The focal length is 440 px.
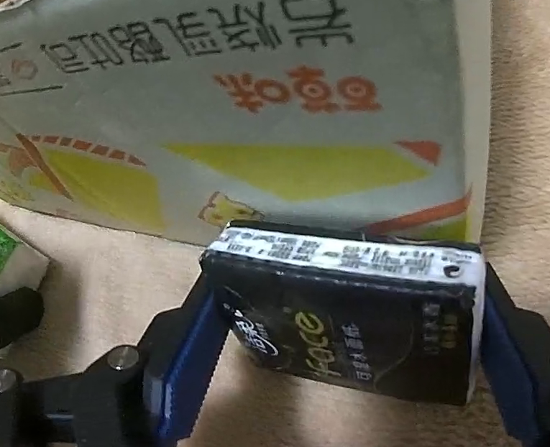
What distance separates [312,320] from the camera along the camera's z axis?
3.89 inches

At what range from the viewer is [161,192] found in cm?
11.7

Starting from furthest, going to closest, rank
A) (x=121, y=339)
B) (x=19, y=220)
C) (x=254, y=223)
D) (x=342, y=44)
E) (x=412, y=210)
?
(x=19, y=220)
(x=121, y=339)
(x=254, y=223)
(x=412, y=210)
(x=342, y=44)

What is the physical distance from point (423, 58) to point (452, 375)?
76 millimetres

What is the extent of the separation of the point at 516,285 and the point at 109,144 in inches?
4.49

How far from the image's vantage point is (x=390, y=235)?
0.336 feet

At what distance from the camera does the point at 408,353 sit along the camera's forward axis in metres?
0.094

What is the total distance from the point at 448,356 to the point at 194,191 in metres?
0.071

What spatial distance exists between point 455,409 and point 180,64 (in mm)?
107

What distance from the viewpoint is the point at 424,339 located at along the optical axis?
0.089 m

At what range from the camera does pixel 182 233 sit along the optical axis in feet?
0.490

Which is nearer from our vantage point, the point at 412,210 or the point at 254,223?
the point at 412,210

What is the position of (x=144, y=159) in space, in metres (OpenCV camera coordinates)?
(-0.031, -0.014, 0.100)

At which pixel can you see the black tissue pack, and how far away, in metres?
(359,319), 0.092 metres

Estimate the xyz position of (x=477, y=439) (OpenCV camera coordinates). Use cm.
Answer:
(5.1, 6.1, 10.1)

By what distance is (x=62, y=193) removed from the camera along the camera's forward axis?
0.154m

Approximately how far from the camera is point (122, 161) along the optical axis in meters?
0.104

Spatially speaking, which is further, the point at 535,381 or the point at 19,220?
the point at 19,220
